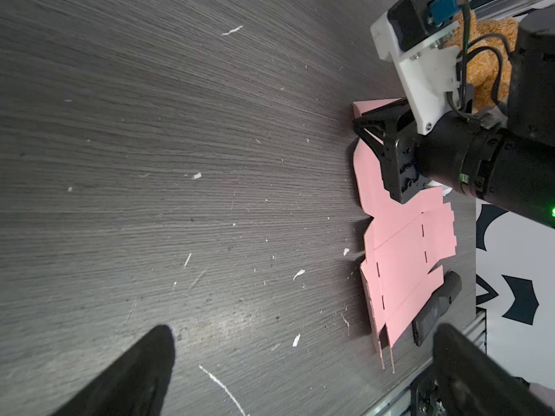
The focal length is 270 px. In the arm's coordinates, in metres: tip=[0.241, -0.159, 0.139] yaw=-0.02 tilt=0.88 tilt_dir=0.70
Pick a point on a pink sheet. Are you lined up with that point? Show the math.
Pink sheet: at (401, 258)
Spot straight below the gripper: (172, 275)
Gap right in the picture: about 0.330 m
Gap up in the picture: about -0.028 m (as if seen from straight overhead; perspective puts the point's pixel above the landing spot)
Picture right, in the arm's axes = (cos(yaw), sin(yaw)) = (cos(-0.02), sin(-0.02)) = (1.000, -0.020)
Picture up, in the arm's axes = (-sin(yaw), cos(yaw)) = (0.020, 1.000)
Move = gap right * picture right + gap up * picture up = 0.330 * (1.000, -0.020) + (-0.028) * (0.020, 1.000) = (0.329, -0.035) m
Goal = tip + move = (0.241, -0.159) + (0.329, -0.035) = (0.570, -0.194) m
Distance to move = sqrt(0.329^2 + (-0.035)^2) = 0.331 m
Lined up (within 0.02 m)? 0.331 >= 0.02, so no
